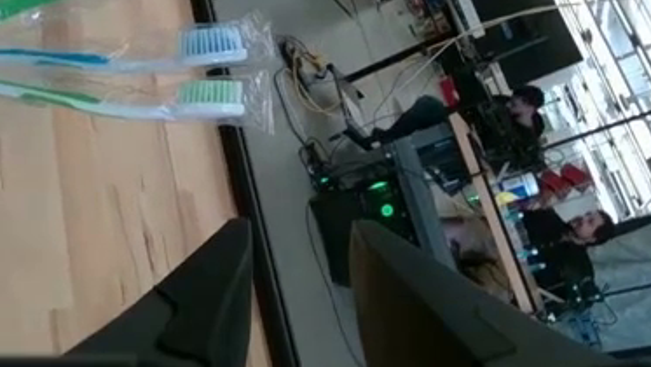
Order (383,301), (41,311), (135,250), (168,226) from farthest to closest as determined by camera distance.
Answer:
(168,226), (135,250), (41,311), (383,301)

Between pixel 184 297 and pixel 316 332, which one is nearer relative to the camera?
pixel 184 297

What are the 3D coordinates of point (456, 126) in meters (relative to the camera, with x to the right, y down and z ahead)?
(0.577, -0.258, 2.637)

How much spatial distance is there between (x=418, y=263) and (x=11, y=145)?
0.314 m

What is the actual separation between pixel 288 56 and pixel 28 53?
3.216m

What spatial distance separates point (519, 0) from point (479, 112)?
718mm

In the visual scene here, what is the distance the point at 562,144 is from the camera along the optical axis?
3503mm

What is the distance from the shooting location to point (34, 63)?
0.259 metres

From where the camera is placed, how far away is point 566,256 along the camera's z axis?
305.3 centimetres

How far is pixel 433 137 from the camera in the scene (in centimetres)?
291.8

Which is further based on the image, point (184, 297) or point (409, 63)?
point (409, 63)

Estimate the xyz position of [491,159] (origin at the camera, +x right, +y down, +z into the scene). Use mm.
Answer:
(799, -120, 2908)

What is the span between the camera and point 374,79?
3.631 metres

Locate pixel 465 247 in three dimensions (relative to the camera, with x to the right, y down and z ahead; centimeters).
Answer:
(64.6, 29.7, 281.7)

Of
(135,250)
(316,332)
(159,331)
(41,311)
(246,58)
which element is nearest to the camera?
(159,331)

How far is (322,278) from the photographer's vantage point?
2.734 m

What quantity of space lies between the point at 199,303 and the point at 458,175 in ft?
9.262

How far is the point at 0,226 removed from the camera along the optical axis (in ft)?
0.982

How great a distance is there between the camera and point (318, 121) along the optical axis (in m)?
3.411

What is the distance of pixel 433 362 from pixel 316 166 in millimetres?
3032

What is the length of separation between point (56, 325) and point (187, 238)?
0.158m

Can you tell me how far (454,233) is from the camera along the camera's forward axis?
2.830m

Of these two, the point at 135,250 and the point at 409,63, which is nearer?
the point at 135,250
